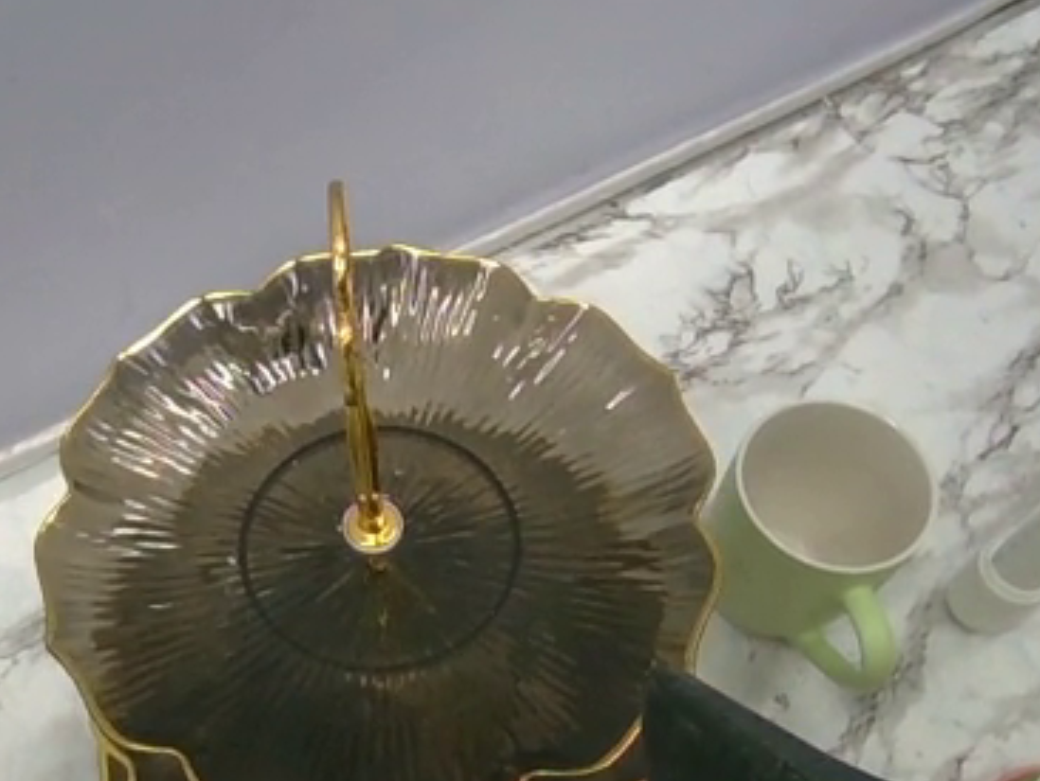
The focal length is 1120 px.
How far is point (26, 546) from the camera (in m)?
0.570
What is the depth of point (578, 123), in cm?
62.4
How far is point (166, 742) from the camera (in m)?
0.259
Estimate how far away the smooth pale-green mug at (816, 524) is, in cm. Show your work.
Physical size ~ 10.8 cm
Opposite edges: (788, 640), (847, 403)
Size in pixels = sqrt((847 - 788)**2 + (640 - 403)**2) = 244 px
Depth = focal length * physical size / size in pixels = 1120 * 10.8 / 244 = 49.6 cm
